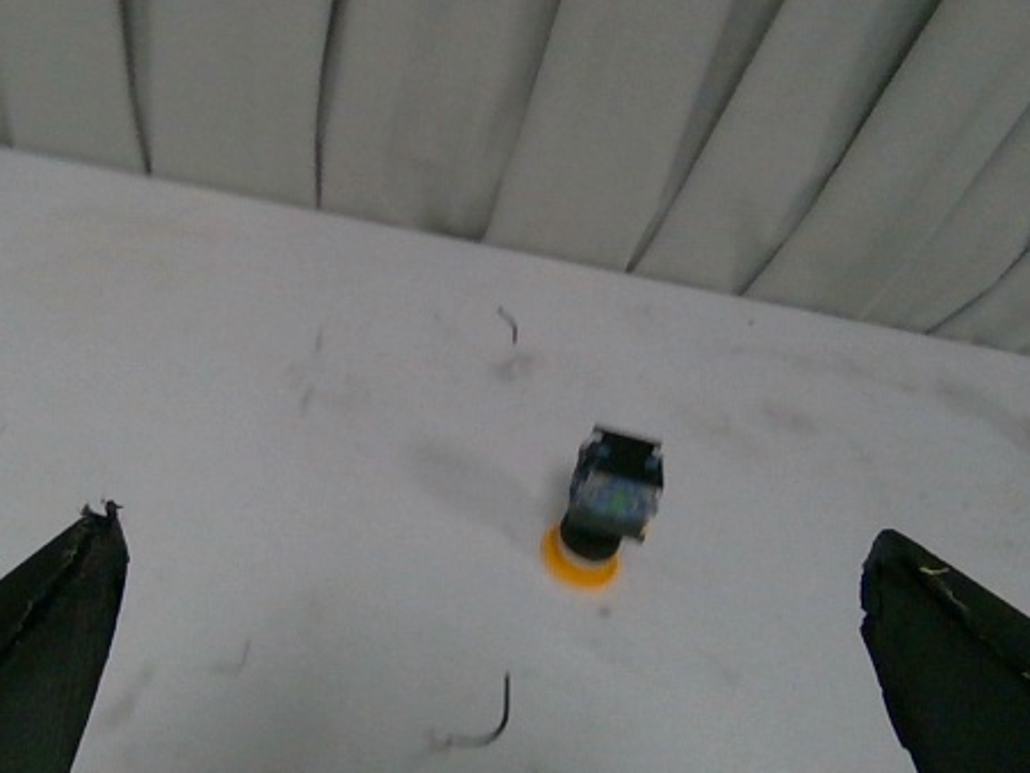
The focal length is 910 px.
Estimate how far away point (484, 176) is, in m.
0.614
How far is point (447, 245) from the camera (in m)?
0.654
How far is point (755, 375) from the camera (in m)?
0.597
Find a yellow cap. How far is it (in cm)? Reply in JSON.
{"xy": [563, 562], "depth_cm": 44.1}
